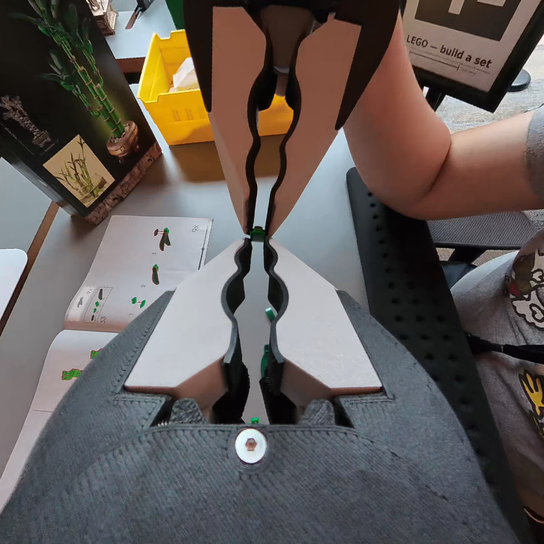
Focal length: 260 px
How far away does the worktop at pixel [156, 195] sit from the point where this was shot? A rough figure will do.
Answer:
Close to 0.44 m.
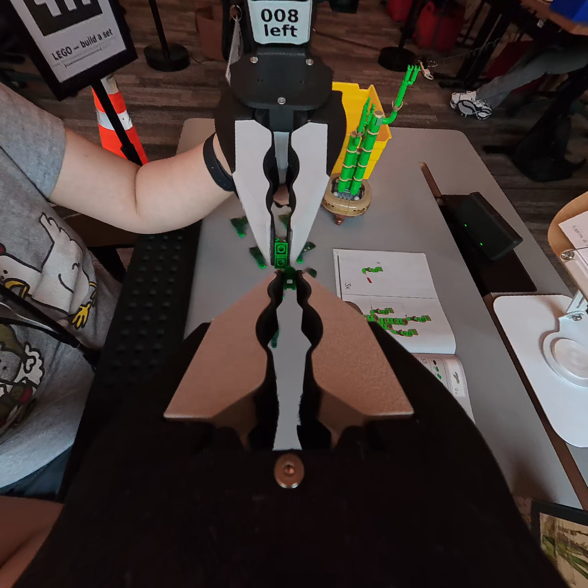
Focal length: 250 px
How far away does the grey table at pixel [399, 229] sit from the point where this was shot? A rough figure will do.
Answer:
Close to 0.51 m.
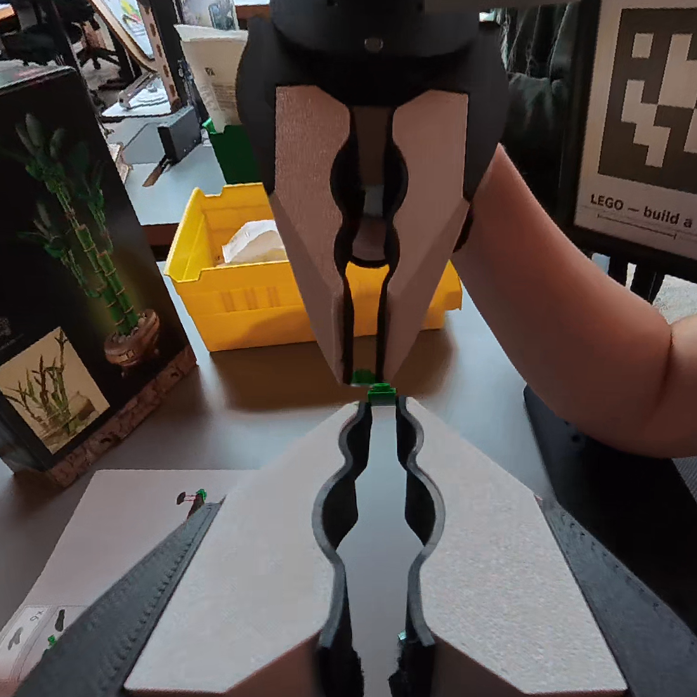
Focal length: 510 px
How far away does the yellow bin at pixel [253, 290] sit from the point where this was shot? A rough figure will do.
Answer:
Close to 0.54 m.
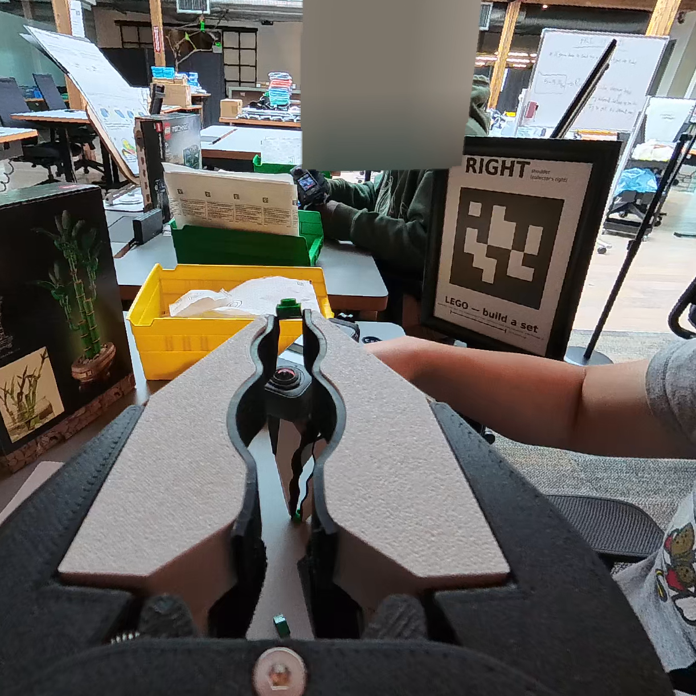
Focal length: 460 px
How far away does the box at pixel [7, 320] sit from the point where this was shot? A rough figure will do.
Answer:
Close to 0.40 m.
